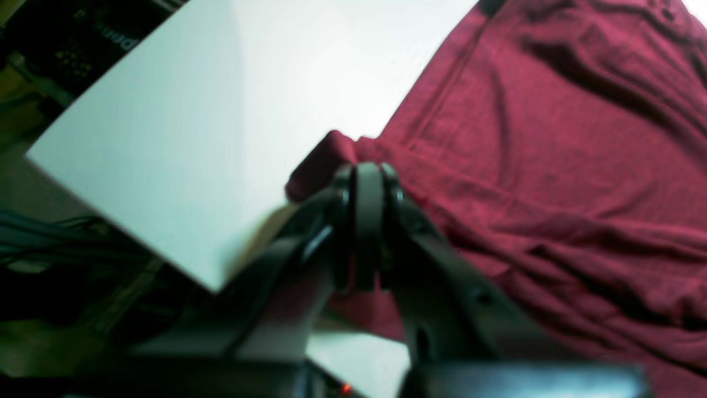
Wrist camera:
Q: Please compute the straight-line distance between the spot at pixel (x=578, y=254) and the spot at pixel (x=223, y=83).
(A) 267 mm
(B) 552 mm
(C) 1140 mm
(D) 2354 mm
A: A
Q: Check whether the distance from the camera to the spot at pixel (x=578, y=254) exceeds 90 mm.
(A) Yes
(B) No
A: A
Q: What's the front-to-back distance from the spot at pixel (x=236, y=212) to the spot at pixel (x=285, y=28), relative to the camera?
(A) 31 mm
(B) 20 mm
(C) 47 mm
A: C
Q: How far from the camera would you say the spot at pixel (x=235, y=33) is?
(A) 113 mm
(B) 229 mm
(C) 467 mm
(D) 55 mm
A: B
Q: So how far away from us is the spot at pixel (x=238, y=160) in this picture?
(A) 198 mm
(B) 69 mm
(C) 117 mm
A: A
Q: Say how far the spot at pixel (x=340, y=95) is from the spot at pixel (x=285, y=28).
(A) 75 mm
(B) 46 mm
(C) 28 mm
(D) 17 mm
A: A
